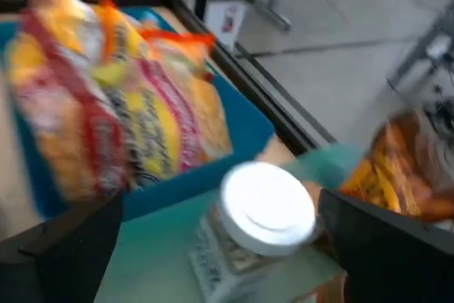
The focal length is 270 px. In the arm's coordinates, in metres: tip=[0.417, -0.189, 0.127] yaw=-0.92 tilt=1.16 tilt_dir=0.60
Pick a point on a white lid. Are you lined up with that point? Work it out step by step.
White lid: pixel (267, 207)
Spot straight below the gripper: (201, 259)
Error right in the picture ~ 0.025 m
Error up in the picture ~ 0.007 m
Picture right, in the arm's axes = (cos(yaw), sin(yaw)) = (cos(-0.92), sin(-0.92)) = (0.606, -0.796)
Picture up, in the arm's axes = (-sin(yaw), cos(yaw)) = (0.796, 0.606)
Move = error right * picture right + error up * picture up = 0.025 * (0.606, -0.796) + 0.007 * (0.796, 0.606) = (0.021, -0.016) m
Goal = tip + move = (0.417, -0.189) + (0.021, -0.016) = (0.438, -0.205) m
Length of the move = sqrt(0.021**2 + (-0.016)**2) = 0.026 m
Lined up (within 0.02 m)? 0.026 >= 0.02, so no
